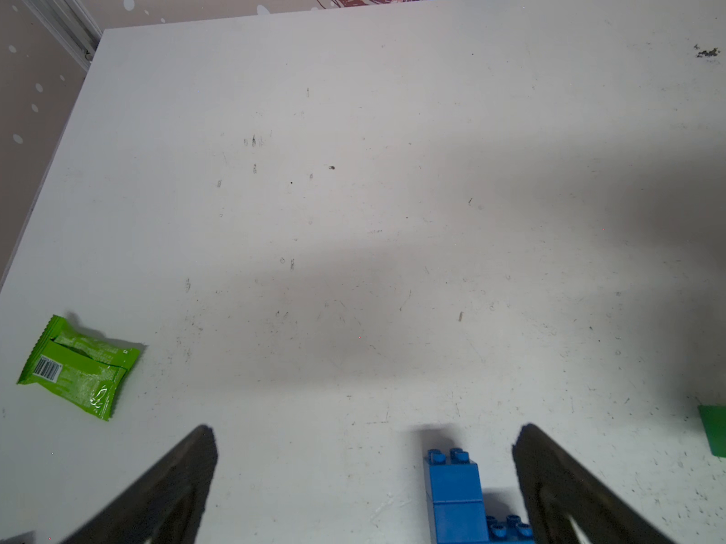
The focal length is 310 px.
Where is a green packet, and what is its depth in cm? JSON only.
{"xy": [79, 367], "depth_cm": 24.8}
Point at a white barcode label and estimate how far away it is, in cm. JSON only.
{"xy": [48, 369], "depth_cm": 24.8}
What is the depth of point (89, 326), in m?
0.276
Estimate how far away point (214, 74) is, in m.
0.389
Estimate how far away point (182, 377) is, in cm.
25.6
